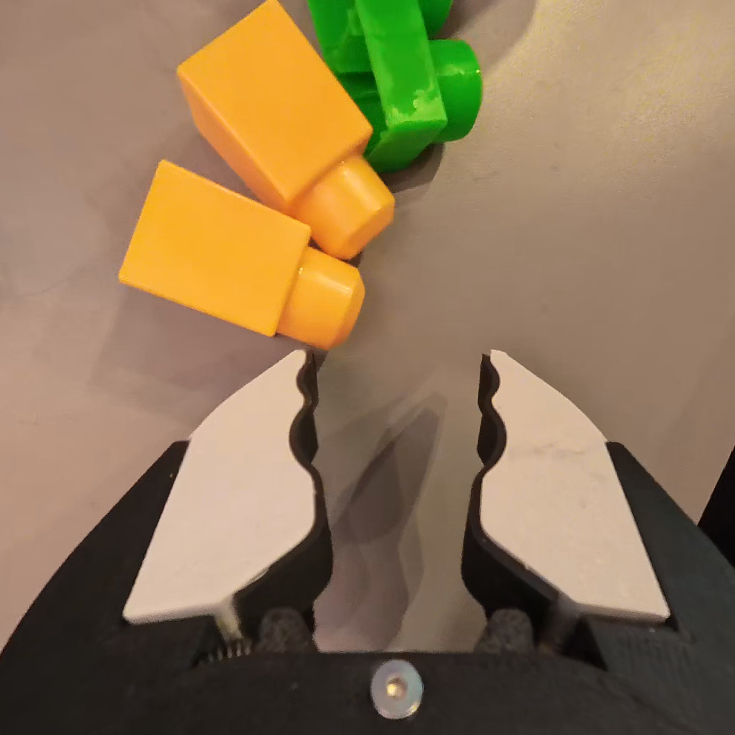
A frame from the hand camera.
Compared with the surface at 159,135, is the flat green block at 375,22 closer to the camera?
Yes.
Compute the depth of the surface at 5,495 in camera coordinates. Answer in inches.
5.3 inches.
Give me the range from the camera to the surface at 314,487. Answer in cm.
7.9 centimeters.
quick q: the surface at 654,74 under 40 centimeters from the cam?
Yes.
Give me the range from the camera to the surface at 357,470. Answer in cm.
15.6 centimeters.
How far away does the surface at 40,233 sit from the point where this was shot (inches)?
5.3 inches.
